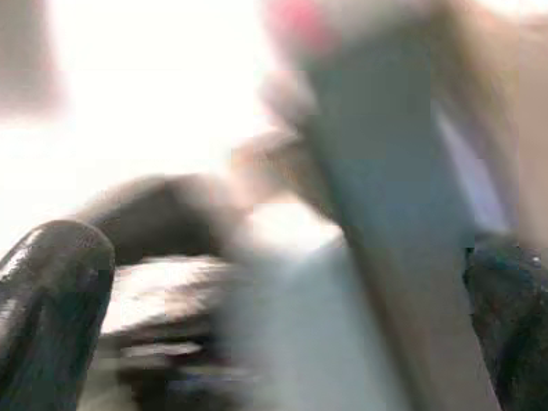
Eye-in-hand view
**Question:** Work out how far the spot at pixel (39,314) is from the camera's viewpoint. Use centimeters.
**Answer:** About 6.7 cm.

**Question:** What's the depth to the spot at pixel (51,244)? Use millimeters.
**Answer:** About 79 mm.

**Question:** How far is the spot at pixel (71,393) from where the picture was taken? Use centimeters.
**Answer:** About 7.7 cm.

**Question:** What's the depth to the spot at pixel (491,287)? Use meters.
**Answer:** About 0.088 m.

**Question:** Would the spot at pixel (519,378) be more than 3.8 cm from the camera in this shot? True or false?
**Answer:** True.

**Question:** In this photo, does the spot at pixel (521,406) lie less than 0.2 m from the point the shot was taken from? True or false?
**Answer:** True.

